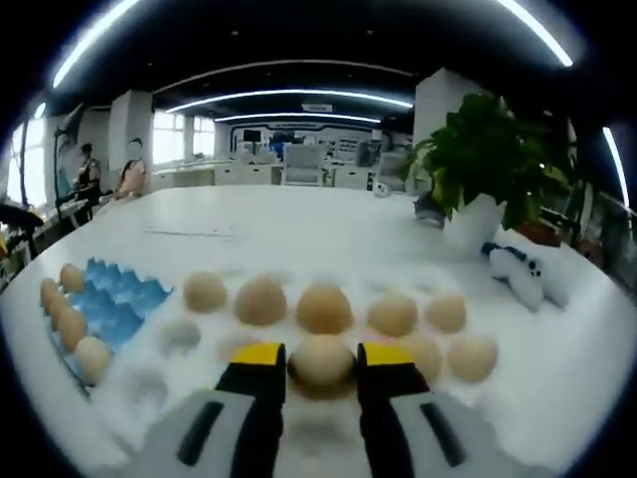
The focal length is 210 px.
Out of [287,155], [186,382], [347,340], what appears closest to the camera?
[186,382]

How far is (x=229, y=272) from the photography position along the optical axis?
0.822ft

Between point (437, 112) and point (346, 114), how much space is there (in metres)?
3.555

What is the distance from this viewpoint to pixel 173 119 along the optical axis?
12.916 ft

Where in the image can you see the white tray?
(147, 384)

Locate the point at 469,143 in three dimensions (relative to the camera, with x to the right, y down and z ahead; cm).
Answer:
(25.1, -16.3, 26.0)

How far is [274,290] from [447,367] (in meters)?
0.133

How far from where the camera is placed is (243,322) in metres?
0.137

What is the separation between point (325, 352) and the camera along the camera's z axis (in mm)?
95

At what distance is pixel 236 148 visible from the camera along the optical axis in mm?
5504

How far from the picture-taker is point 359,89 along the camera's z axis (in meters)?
3.646

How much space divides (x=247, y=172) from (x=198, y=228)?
2.187 m

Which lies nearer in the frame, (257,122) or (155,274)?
(155,274)

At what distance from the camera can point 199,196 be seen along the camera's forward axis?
684 millimetres

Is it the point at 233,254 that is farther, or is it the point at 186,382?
the point at 233,254

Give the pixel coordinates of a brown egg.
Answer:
(320, 361)

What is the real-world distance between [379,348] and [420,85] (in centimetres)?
397.8

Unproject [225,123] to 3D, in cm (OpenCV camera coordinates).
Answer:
(-276.1, -347.3, 519.0)

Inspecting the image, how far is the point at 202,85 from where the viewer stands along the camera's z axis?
306.4 cm
